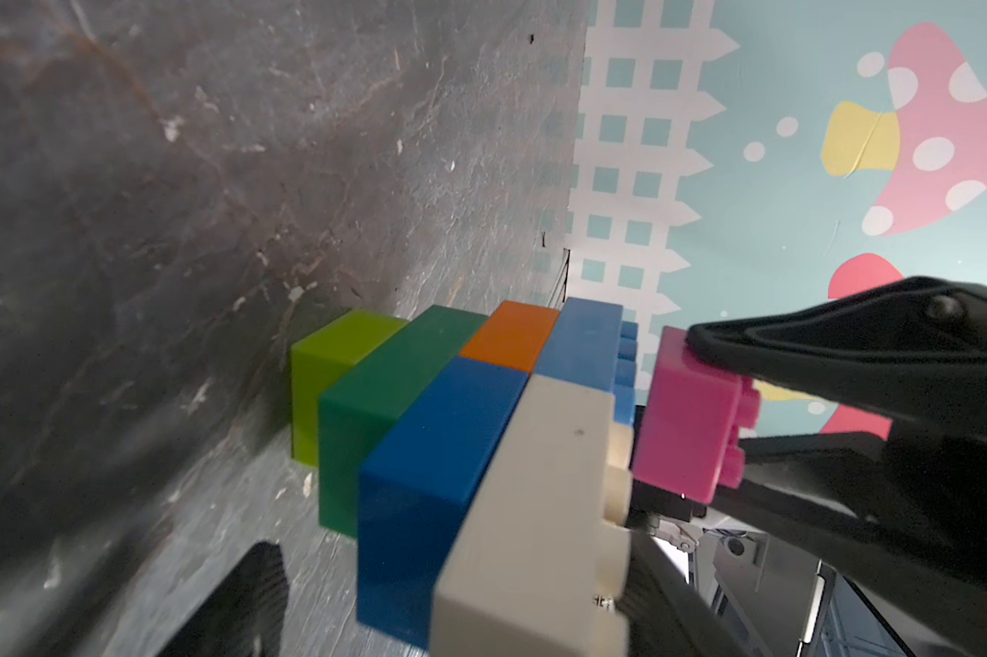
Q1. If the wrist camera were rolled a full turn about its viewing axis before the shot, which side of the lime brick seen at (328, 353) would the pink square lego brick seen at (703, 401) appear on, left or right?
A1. right

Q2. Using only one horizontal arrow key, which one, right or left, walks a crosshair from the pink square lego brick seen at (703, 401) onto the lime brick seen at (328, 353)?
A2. left

